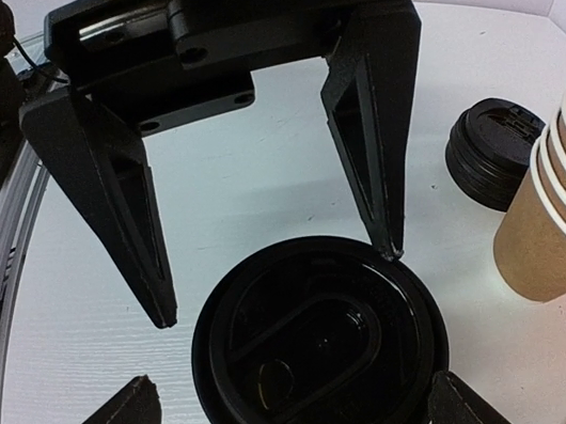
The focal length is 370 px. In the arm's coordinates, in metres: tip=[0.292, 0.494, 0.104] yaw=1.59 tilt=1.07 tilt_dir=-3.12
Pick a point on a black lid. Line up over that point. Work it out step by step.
Black lid: at (493, 135)
Where the gripper would land: (293, 403)
Offset right in the picture: about 0.151 m
Offset up in the picture: about 0.175 m
Picture right, in the arm's axes = (cos(yaw), sin(yaw)) = (cos(1.59), sin(1.59)) = (-0.019, 1.000)
Picture up, in the arm's axes = (-sin(yaw), cos(yaw)) = (-1.000, -0.019)
Move = offset right * picture right + offset up * picture up = 0.151 * (-0.019, 1.000) + 0.175 * (-1.000, -0.019) = (-0.178, 0.148) m
Goal = tip + move = (0.292, 0.494) + (-0.178, 0.148) = (0.114, 0.642) m
Distance to move = sqrt((-0.178)^2 + 0.148^2) = 0.231 m
Lined up to begin with (within 0.02 m)? 0.231 >= 0.02, so no
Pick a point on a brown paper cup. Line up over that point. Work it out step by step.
Brown paper cup: at (539, 261)
Where the gripper would land: (293, 403)
Offset right in the picture: about 0.134 m
Offset up in the picture: about 0.063 m
Picture right, in the arm's axes = (cos(yaw), sin(yaw)) = (cos(1.59), sin(1.59)) = (-0.019, 1.000)
Picture up, in the arm's axes = (-sin(yaw), cos(yaw)) = (-1.000, -0.019)
Move = offset right * picture right + offset up * picture up = 0.134 * (-0.019, 1.000) + 0.063 * (-1.000, -0.019) = (-0.066, 0.133) m
Goal = tip + move = (0.292, 0.494) + (-0.066, 0.133) = (0.226, 0.627) m
Distance to move = sqrt((-0.066)^2 + 0.133^2) = 0.148 m
Lined up to begin with (within 0.02 m)? 0.148 >= 0.02, so no
